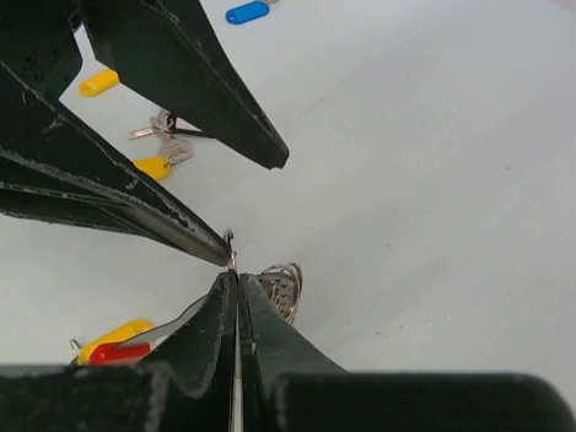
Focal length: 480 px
Q: If objects in the photo were listed from top to bottom, which of the yellow-tagged key at pixel 157,166 or the yellow key at pixel 92,86 would come later?
A: the yellow-tagged key
Q: If each object's y is its pixel distance from the top edge of the image, which is farther from zero, the yellow-tagged key at pixel 157,166 or the yellow key at pixel 92,86?
A: the yellow-tagged key
